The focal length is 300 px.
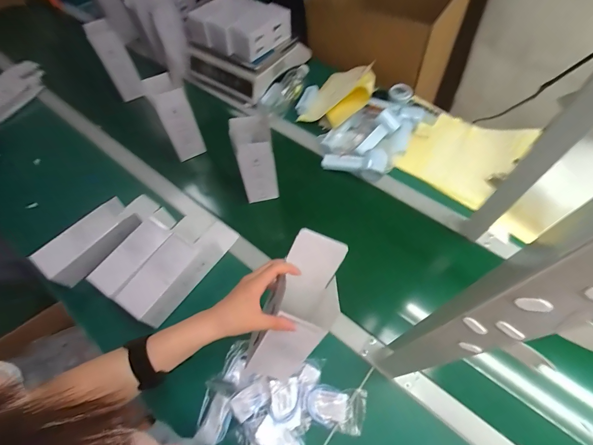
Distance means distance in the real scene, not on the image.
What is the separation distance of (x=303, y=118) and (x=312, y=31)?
382 millimetres

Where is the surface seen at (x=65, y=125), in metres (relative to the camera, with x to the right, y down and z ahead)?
(-0.580, -0.243, 0.762)

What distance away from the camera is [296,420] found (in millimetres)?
487

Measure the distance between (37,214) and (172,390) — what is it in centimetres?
73.0

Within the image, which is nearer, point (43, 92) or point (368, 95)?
point (368, 95)

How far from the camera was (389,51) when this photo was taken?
1199mm

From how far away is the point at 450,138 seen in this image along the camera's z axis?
2.610 ft

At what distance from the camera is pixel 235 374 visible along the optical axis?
0.532m

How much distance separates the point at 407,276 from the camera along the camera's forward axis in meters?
0.907

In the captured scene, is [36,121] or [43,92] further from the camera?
[43,92]

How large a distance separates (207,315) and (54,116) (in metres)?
0.742

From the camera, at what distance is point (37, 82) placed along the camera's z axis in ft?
2.896

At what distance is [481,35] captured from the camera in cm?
115.1

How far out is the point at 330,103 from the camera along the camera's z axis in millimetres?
868

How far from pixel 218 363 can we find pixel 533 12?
1399mm

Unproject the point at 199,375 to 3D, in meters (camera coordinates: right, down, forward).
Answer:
(-0.182, 0.286, 0.566)

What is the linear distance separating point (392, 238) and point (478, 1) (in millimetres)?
1534

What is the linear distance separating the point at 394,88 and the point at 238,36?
46.3 cm

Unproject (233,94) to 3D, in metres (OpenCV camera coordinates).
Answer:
(-0.179, -0.364, 0.863)

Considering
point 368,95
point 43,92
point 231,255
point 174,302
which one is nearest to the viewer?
point 174,302

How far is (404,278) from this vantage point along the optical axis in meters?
0.910

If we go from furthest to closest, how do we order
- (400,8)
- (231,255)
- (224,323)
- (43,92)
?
(400,8) > (43,92) > (231,255) > (224,323)

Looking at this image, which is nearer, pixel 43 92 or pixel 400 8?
pixel 43 92
